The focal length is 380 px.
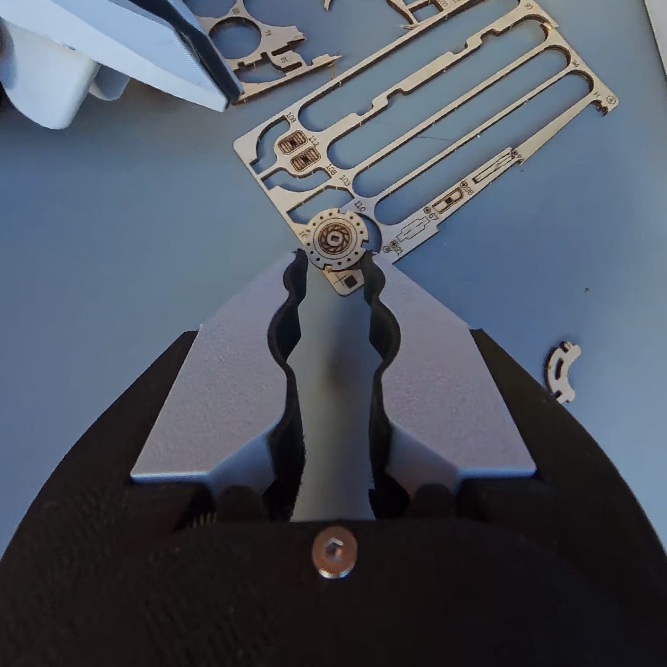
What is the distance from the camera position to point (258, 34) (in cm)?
17.6

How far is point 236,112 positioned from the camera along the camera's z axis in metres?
0.173

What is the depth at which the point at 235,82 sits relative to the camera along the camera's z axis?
0.130m

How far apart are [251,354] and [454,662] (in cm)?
6.2

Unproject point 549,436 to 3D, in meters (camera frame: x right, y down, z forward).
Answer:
(0.039, 0.018, 0.071)

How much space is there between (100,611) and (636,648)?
0.201 feet

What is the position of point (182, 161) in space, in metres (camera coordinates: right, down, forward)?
(-0.071, -0.082, 0.171)

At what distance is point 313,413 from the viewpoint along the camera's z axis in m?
0.158

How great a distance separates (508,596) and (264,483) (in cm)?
4.3

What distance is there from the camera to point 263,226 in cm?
16.7

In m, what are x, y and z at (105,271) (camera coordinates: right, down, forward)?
(-0.099, -0.029, 0.165)

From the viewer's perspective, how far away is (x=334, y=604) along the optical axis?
0.164ft

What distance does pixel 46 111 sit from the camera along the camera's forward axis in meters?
0.134

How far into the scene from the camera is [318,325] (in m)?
0.162

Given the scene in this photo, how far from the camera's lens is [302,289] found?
12.5cm
